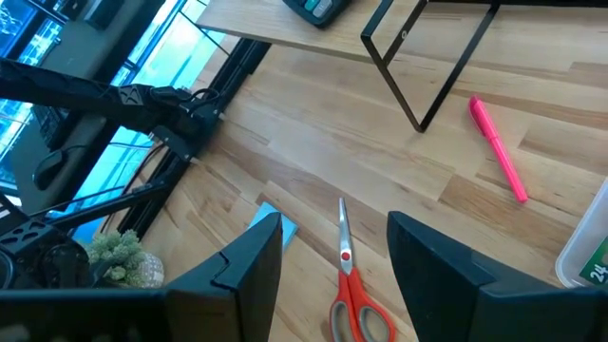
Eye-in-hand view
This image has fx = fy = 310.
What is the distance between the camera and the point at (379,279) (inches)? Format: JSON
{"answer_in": 14.0}
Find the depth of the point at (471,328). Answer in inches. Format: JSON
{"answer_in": 2.4}
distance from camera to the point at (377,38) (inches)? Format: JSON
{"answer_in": 11.6}
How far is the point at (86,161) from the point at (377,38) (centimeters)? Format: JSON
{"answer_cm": 89.1}
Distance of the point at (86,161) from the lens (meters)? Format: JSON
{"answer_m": 0.852}
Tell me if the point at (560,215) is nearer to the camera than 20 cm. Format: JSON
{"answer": false}
